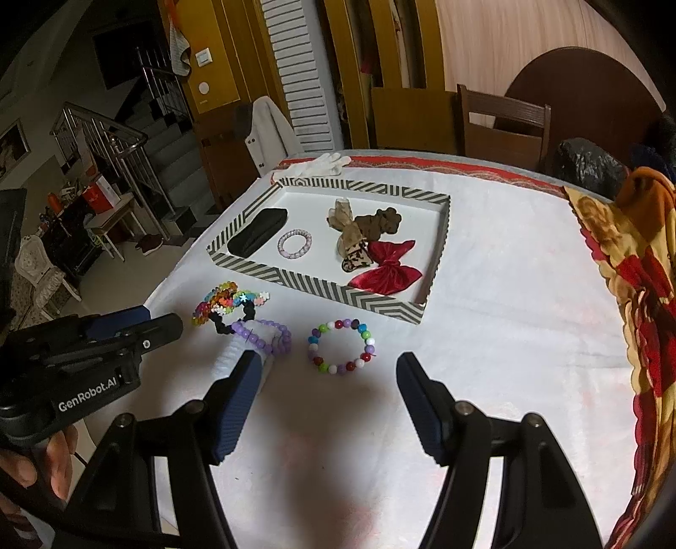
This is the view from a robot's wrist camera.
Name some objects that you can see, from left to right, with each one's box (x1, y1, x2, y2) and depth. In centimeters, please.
colorful beaded bracelet: [192, 281, 270, 326]; 32.5 cm
white glove: [211, 321, 279, 392]; 23.7 cm
purple beaded bracelet: [232, 320, 292, 355]; 27.1 cm
white glove: [273, 152, 352, 181]; 56.3 cm
colorful beaded bracelet: [308, 319, 375, 375]; 25.2 cm
red bow hair clip: [348, 240, 422, 295]; 29.3 cm
brown scrunchie: [354, 207, 402, 242]; 36.2 cm
wooden chair: [371, 88, 458, 154]; 81.7 cm
wooden chair: [457, 84, 551, 171]; 64.7 cm

